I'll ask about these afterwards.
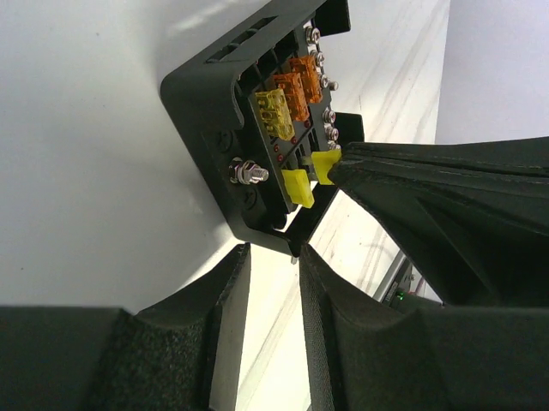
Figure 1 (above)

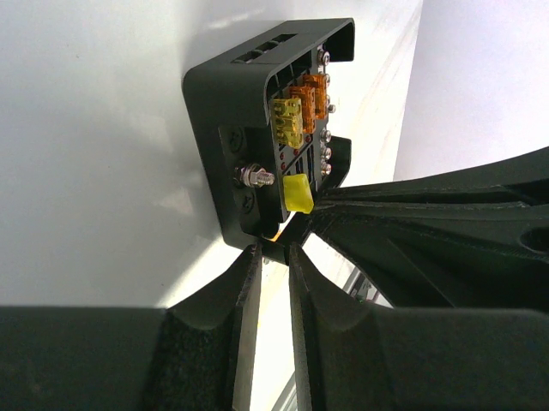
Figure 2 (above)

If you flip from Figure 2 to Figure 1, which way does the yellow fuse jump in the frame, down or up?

up

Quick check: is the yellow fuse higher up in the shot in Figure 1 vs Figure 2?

yes

